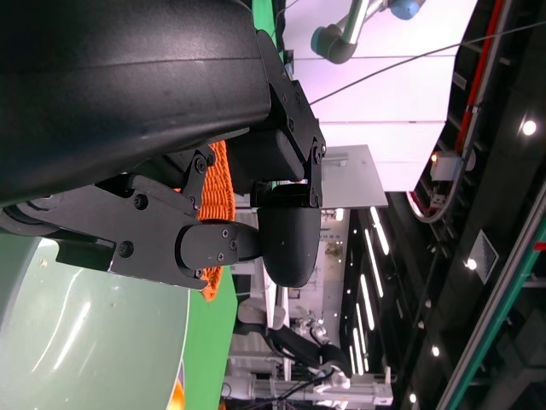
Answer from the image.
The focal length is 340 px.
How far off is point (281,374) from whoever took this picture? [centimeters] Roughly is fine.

316 cm

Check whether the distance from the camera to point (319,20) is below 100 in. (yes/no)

yes

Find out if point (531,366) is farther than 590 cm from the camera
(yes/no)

no

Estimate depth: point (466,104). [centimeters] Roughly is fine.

480 cm

